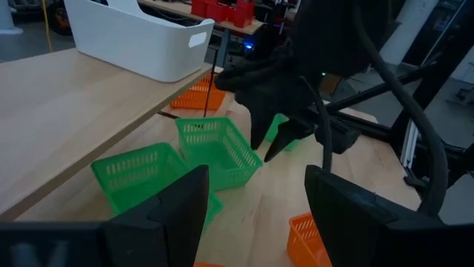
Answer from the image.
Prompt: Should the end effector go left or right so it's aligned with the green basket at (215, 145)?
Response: left

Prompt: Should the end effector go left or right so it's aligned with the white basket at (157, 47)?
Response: left

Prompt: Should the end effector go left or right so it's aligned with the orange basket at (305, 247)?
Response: right

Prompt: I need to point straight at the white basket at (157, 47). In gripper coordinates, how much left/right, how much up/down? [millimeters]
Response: left 120 mm / up 57 mm

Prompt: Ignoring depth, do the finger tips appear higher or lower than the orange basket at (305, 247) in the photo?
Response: higher

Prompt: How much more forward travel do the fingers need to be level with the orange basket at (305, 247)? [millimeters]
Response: 132 mm

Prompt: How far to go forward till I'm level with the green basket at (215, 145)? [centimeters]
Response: 37.3 cm

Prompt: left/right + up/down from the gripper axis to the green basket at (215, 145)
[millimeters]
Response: left 61 mm / down 138 mm

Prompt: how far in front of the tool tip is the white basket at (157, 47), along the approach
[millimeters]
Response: 245 mm

